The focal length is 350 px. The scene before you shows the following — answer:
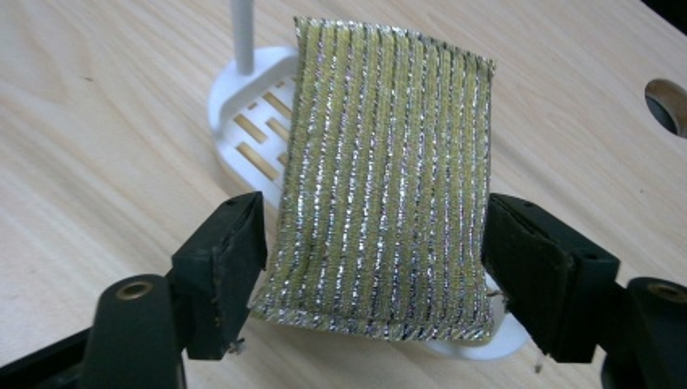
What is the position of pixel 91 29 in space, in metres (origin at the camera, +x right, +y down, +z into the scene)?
(-0.125, -0.081, 0.173)

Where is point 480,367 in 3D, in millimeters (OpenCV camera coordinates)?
(62, 78, 157)

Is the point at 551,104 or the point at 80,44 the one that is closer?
the point at 80,44

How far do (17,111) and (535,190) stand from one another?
25.6cm

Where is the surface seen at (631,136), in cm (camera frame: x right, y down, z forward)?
(18.8, -3.7, 22.8)

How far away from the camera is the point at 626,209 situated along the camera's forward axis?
207 millimetres

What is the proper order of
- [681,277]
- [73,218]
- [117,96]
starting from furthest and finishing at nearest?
1. [681,277]
2. [117,96]
3. [73,218]

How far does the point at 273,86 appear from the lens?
0.169 meters

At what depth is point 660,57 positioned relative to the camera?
0.264m

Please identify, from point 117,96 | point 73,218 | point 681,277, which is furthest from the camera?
point 681,277

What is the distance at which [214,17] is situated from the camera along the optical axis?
0.629ft

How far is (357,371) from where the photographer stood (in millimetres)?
145

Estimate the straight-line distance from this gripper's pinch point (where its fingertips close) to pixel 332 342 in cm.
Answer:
6.7

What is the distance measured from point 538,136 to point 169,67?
0.210m

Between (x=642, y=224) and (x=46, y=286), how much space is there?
29.8 cm

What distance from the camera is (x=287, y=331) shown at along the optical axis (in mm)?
145

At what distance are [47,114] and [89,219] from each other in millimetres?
54

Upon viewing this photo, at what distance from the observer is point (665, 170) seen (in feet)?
0.736

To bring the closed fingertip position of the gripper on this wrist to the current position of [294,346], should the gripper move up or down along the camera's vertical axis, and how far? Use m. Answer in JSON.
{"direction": "down", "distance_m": 0.056}

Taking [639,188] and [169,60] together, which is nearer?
[169,60]

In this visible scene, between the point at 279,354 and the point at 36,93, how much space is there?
0.517 ft

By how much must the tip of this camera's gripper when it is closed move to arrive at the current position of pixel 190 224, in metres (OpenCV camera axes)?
(-0.075, 0.007, 0.039)

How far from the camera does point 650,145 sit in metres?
0.230

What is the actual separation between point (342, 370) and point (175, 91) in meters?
0.150

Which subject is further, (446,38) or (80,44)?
(446,38)

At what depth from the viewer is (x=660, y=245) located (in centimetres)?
20.3

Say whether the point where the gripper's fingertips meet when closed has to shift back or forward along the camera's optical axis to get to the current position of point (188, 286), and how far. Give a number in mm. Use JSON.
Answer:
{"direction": "back", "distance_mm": 45}
